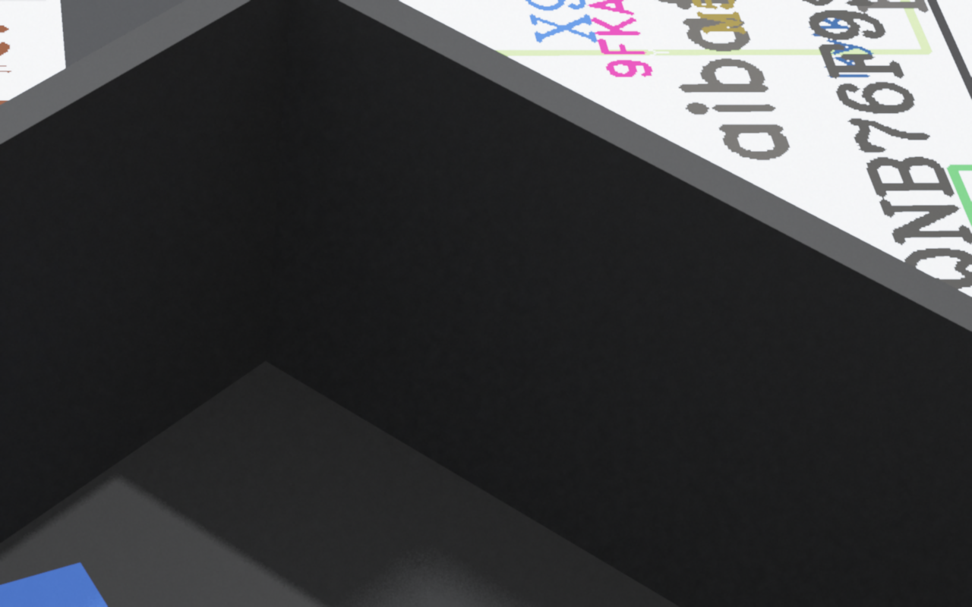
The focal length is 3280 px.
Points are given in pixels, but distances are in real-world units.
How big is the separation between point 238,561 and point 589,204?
124 mm

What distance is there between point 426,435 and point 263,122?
0.294 ft

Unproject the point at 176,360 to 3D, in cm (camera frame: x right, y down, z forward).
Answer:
(-7.6, 1.4, 80.6)

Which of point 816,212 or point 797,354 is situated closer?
point 797,354

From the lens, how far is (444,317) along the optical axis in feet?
2.593

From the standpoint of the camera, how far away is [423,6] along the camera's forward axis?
3.229 feet

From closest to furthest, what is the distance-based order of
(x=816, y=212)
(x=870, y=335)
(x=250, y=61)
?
(x=870, y=335) → (x=250, y=61) → (x=816, y=212)

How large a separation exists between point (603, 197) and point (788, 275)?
0.050 m

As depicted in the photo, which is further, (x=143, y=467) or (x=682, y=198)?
(x=143, y=467)

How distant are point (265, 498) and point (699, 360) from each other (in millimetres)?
122

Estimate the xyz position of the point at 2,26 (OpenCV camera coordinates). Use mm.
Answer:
(-140, -81, 955)

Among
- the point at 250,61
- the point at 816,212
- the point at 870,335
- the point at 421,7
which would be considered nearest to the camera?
the point at 870,335

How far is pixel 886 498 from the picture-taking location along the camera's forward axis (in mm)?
725

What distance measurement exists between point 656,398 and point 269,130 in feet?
0.384

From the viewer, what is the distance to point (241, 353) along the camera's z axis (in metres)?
0.830

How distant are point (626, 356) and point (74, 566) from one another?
0.135 meters

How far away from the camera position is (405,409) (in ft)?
2.675

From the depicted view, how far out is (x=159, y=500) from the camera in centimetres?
79.6

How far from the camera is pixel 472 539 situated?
796 mm

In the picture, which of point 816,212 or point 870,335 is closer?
point 870,335

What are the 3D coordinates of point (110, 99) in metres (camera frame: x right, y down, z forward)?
(-0.084, -0.045, 0.732)

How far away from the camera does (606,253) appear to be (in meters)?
0.745

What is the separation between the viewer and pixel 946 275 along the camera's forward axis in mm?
903
